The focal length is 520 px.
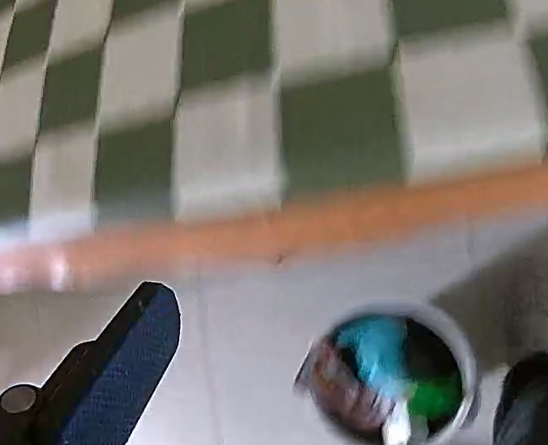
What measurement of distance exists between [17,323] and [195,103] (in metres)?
1.38

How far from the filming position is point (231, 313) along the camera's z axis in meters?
1.14

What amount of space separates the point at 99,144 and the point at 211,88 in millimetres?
104

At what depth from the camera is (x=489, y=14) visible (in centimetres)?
27.0

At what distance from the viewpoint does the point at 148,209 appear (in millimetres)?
351

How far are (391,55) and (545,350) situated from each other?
31.25 inches

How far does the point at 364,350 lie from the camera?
736mm

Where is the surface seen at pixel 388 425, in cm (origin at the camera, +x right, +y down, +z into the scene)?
(15.4, 30.6, 71.8)

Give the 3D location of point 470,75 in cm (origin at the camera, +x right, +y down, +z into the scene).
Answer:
(11.1, -8.3, 27.1)

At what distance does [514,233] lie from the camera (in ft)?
2.99

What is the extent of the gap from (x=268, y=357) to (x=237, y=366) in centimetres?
7.7

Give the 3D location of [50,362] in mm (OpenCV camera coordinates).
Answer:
(-657, 413, 1359)

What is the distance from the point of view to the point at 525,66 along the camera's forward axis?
0.26 m

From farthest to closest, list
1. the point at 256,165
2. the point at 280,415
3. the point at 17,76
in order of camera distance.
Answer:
the point at 280,415
the point at 17,76
the point at 256,165

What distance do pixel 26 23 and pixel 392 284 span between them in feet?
2.61

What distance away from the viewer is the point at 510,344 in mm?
890

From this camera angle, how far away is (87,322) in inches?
51.54

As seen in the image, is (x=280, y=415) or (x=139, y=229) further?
(x=280, y=415)

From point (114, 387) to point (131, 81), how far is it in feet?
1.04

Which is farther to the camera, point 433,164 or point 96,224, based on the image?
point 96,224

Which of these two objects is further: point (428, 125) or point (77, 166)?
point (77, 166)

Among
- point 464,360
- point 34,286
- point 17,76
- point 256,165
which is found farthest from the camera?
point 34,286

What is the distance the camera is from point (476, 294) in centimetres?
92.9
